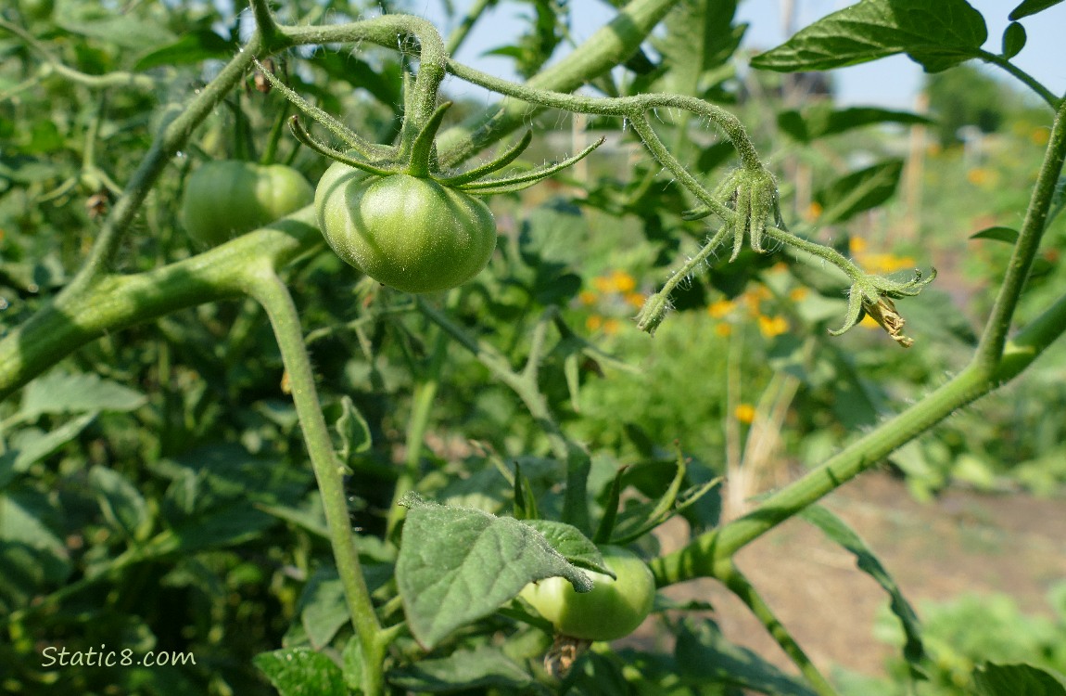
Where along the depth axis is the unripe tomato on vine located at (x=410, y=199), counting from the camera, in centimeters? 22.2 cm
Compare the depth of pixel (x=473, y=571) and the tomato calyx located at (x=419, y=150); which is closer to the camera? pixel (x=473, y=571)
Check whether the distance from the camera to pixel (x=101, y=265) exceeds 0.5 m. nope
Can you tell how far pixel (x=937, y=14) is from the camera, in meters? 0.250 m
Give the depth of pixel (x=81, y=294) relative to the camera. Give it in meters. 0.274 m
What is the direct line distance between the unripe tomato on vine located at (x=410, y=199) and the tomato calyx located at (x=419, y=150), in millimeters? 9 mm
